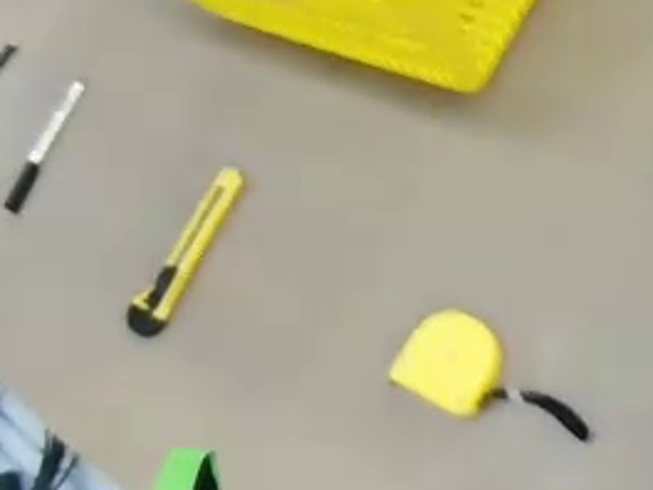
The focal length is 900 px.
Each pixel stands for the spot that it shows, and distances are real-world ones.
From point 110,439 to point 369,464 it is 21 cm.
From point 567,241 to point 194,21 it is 41 cm.
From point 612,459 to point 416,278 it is 18 cm.
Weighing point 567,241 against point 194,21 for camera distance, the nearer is point 567,241.
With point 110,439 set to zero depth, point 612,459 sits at -16 cm.
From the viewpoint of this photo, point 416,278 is 59 cm away.
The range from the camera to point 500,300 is 56 cm.
